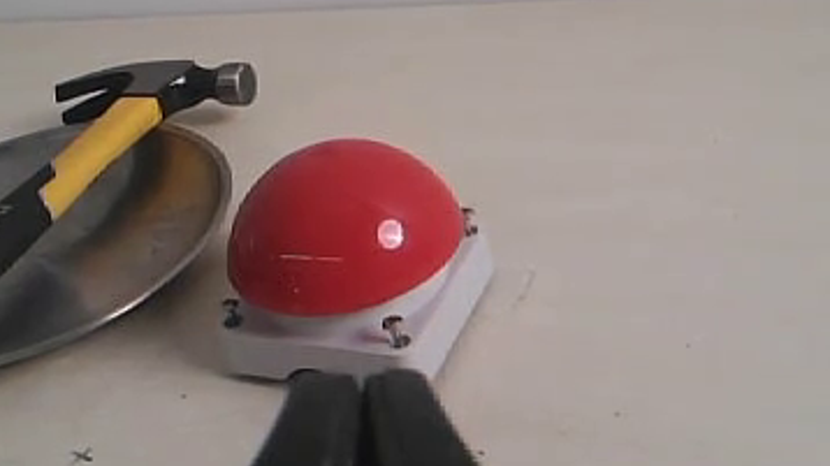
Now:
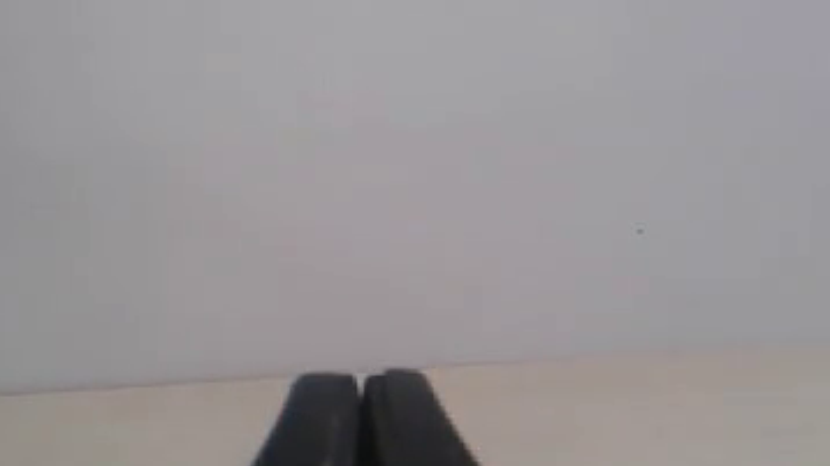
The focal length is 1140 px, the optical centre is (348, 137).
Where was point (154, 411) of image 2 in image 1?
[514, 27]
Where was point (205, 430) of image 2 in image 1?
[570, 46]
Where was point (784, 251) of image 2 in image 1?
out of view
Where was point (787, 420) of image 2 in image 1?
out of view
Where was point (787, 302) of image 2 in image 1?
out of view
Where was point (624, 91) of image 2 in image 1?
out of view
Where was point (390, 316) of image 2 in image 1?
out of view
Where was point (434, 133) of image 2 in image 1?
out of view
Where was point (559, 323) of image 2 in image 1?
out of view
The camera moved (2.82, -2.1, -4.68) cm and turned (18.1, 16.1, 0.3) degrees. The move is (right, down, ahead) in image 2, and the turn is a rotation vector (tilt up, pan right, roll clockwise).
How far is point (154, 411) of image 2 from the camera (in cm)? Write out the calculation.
Match in image 1: (514, 27)
Lens distortion: small
Without the rotation = (514, 27) rotated by (-18.1, -16.1, -0.3) degrees = (189, 394)
Parallax in x = 189 - 154 = 35 px
Pixels from centre = 189 - 348 = -159 px
Depth = (focal length * move right - pixels from centre * move ahead) / parallax = (1140 * 2.82 - (-159) * (-4.68)) / 35 = (3214.8 - 744.12) / 35 = 2470.68 / 35 = 70.6 cm
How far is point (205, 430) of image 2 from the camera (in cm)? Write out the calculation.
Match in image 1: (570, 46)
Lens distortion: small
Without the rotation = (570, 46) rotated by (-18.1, -16.1, -0.3) degrees = (246, 412)
Parallax in x = 246 - 205 = 41 px
Pixels from centre = 246 - 348 = -102 px
Depth = (focal length * move right - pixels from centre * move ahead) / parallax = (1140 * 2.82 - (-102) * (-4.68)) / 41 = (3214.8 - 477.36) / 41 = 2737.44 / 41 = 66.8 cm
